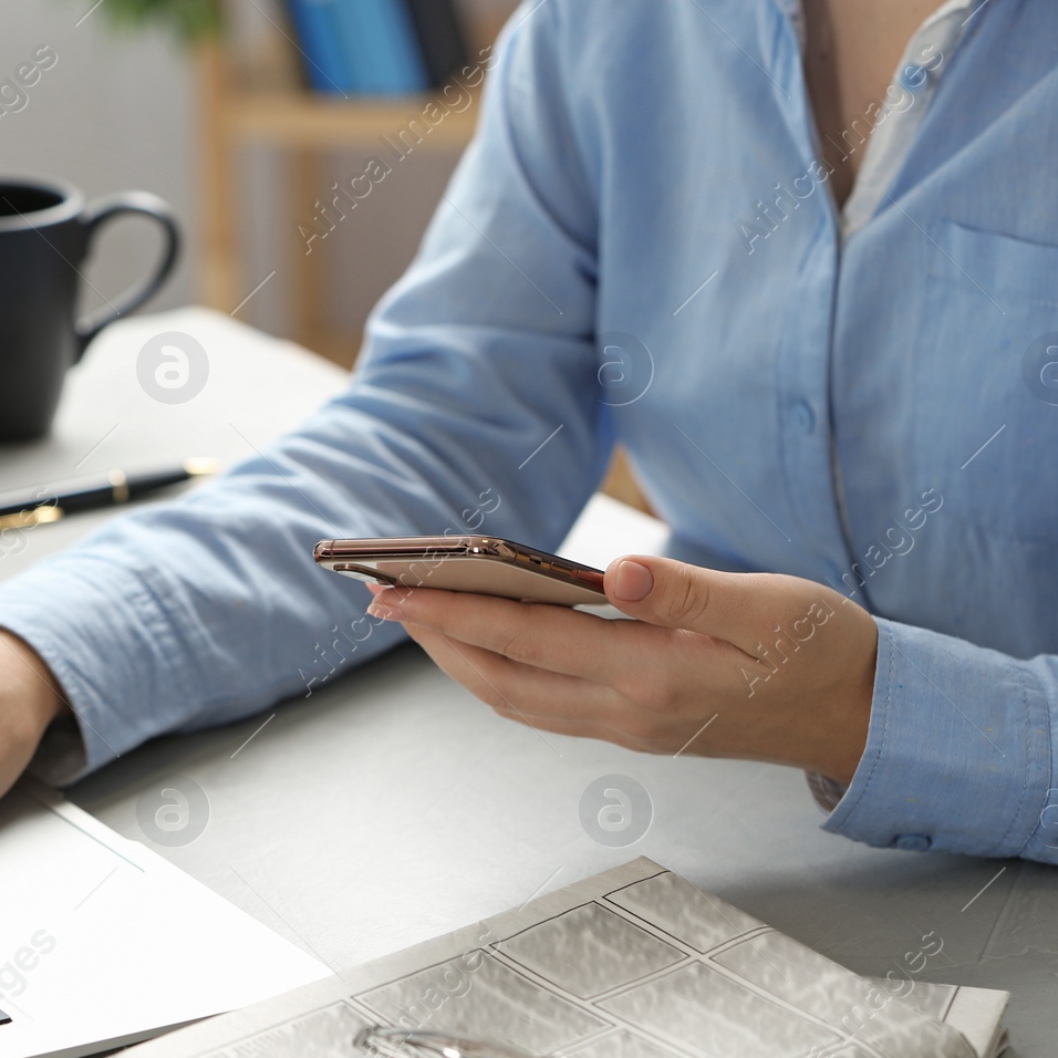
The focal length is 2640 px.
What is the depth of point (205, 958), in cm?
75.7
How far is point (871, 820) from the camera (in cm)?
80.7
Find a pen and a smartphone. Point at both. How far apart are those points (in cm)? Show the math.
Pen: at (54, 501), depth: about 109.7 cm
Smartphone: at (465, 569), depth: about 75.3 cm
Offset across the image: about 16.4 cm
Depth offset = 109.7 - 75.3 = 34.4 cm
Total distance = sqrt(offset across the image^2 + depth offset^2) = sqrt(16.4^2 + 34.4^2) = 38.1 cm
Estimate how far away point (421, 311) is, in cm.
103.8
